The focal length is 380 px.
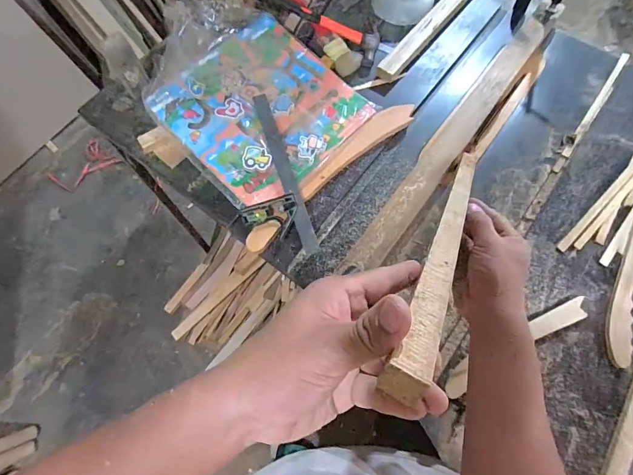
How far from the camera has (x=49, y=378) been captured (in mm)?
1426

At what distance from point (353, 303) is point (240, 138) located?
49.9 cm

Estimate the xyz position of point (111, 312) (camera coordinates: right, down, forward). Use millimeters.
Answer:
(-794, 289, 1498)

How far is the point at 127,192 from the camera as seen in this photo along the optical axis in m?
1.600

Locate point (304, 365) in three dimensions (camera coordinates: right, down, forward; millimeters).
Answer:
(-6, 69, 207)

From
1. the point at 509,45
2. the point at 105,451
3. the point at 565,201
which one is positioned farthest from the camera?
the point at 509,45

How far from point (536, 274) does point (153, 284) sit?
53.05 inches

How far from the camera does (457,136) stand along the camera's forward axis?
0.660 meters

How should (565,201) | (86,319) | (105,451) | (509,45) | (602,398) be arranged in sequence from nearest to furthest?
(105,451), (602,398), (565,201), (509,45), (86,319)

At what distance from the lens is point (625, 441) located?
512mm

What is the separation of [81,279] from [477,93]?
1510 mm

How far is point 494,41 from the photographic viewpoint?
813 millimetres

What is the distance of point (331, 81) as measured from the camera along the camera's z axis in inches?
28.58

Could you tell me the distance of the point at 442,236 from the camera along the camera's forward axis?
34.0 centimetres

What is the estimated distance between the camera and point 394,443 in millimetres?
669

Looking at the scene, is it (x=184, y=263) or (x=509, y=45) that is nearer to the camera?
(x=509, y=45)

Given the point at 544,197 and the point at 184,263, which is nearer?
the point at 544,197

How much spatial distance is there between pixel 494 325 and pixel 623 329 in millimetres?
344

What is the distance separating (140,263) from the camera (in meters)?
1.539

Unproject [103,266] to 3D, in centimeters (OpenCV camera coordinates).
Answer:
(-84.0, 11.5, 152.3)

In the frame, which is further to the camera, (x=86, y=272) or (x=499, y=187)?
(x=86, y=272)

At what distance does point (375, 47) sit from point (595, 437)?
2.436ft

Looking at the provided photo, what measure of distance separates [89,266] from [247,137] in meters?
1.176
